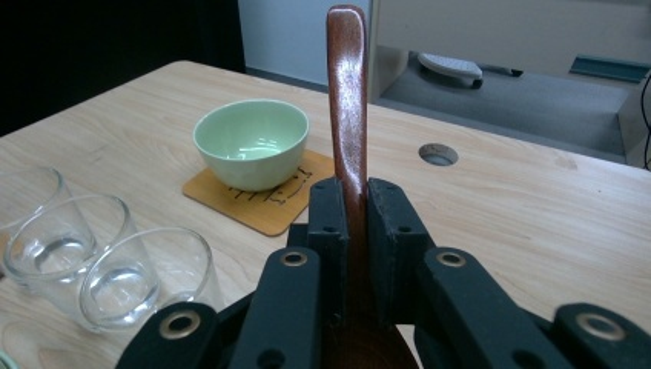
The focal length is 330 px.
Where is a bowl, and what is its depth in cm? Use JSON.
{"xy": [252, 132], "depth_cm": 41.2}
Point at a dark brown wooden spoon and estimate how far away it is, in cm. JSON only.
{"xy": [363, 345], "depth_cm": 8.3}
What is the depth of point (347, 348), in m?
0.083
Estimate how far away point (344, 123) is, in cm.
10.0
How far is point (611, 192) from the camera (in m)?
0.372
